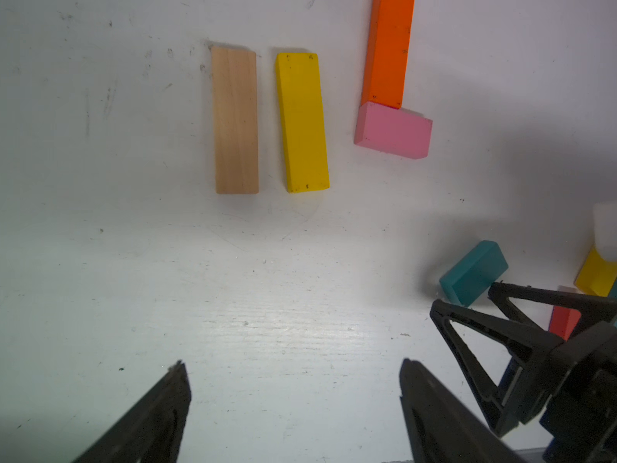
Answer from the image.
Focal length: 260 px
(1) Please report the distance between the lens and point x=421, y=306. Use cm. Round it. Answer in JSON.
Solution: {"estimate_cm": 24}
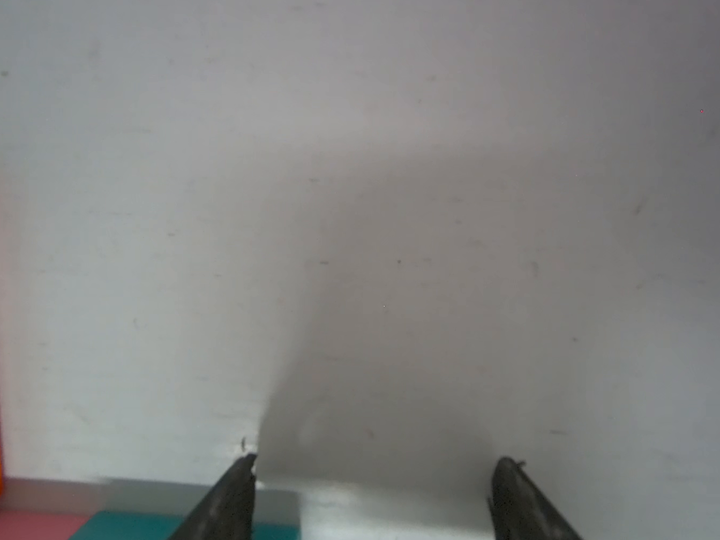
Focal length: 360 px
(2) Please report the distance between the lens and point x=589, y=441. Use cm. Round it. Answer in JSON.
Solution: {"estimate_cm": 9}
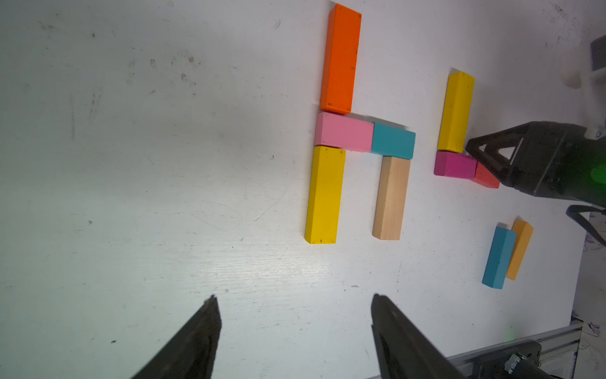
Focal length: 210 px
(3) Please report the distance between the lens and point x=130, y=53. Use cm. Round it. Answer in JSON.
Solution: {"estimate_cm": 15}
